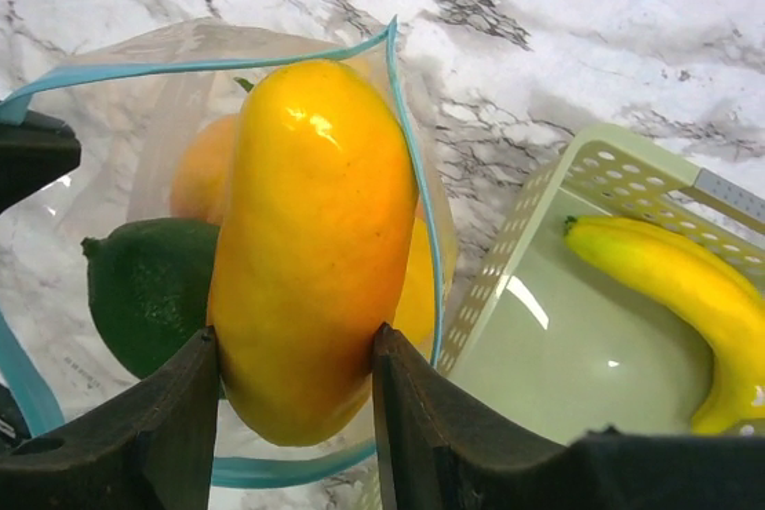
Moving right, would the gripper be retreating from the basket @ (534,298)?
Options: No | Yes
-> No
Compared with the basket @ (534,298), is the banana @ (656,261) further right or left in the photo?
Options: right | left
-> right
